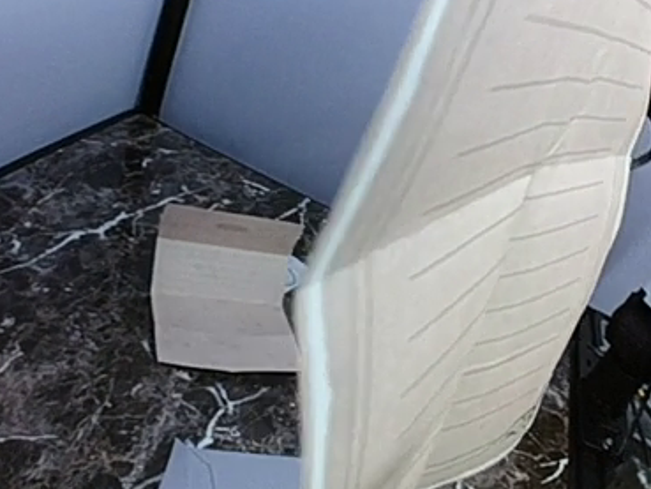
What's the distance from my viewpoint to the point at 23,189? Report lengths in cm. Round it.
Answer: About 64 cm from the camera.
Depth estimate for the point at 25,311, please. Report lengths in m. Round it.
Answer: 0.50 m, roughly.
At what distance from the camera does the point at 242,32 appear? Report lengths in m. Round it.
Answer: It's roughly 0.86 m from the lens.
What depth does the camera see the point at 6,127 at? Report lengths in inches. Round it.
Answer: Its depth is about 26 in.
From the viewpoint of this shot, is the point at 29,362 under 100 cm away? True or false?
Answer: true
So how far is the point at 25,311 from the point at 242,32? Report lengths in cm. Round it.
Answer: Around 54 cm.
